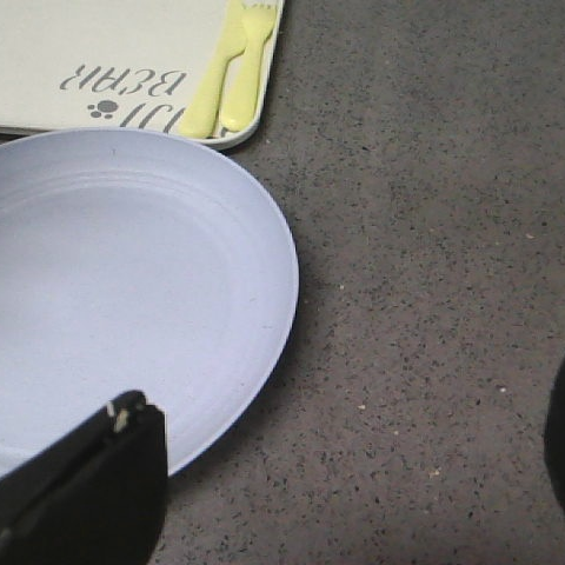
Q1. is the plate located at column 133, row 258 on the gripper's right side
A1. No.

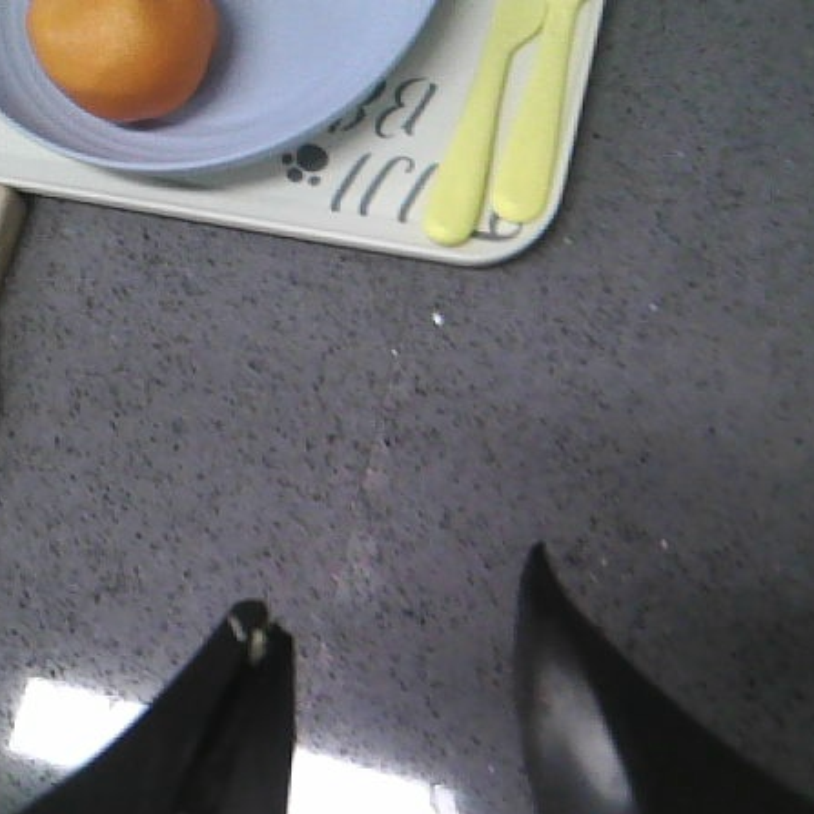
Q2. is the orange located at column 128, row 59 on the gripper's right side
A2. No.

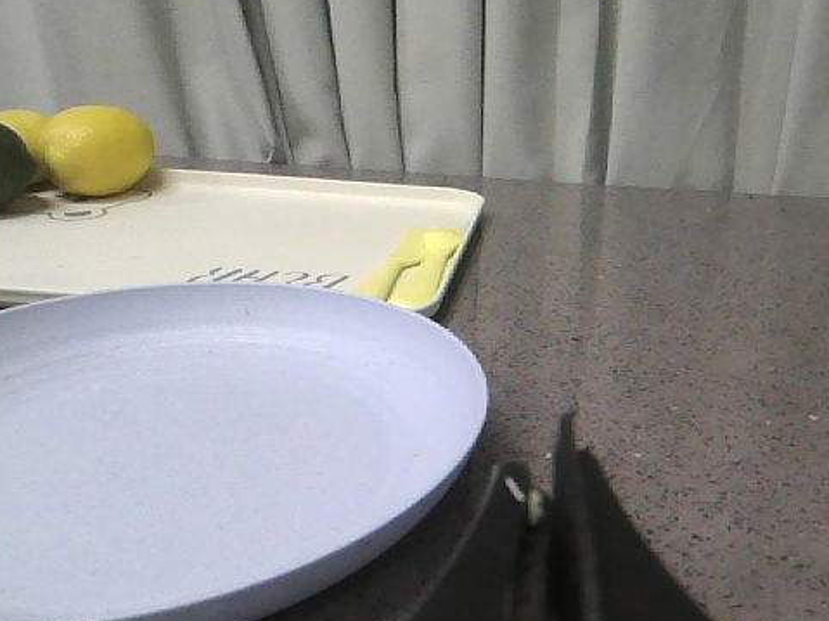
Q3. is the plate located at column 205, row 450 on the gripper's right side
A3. No.

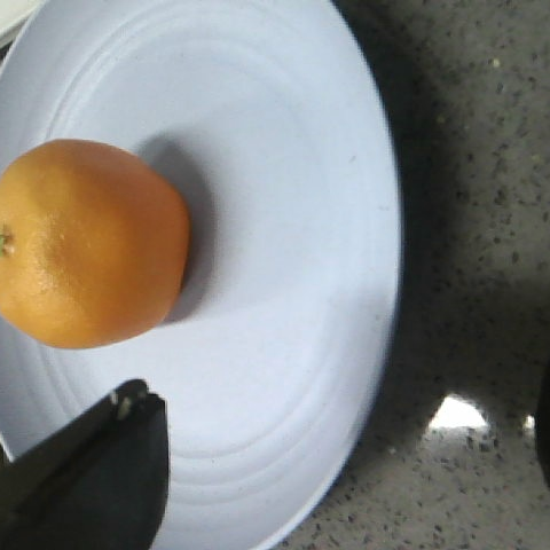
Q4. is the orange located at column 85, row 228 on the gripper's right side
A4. No.

